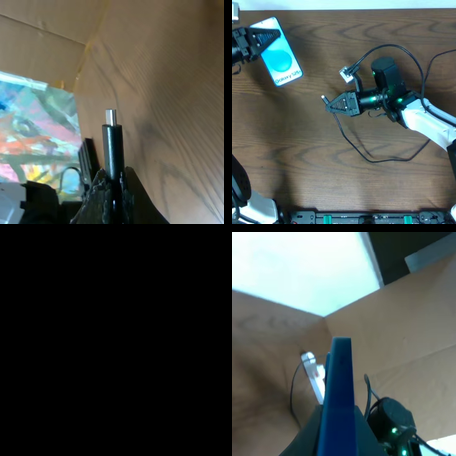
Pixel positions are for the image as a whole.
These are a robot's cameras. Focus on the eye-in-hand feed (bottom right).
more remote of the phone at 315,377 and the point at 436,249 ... The point at 436,249
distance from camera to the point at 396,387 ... 107.5 centimetres
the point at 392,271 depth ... 106.6 centimetres
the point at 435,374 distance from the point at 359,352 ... 39.7 centimetres
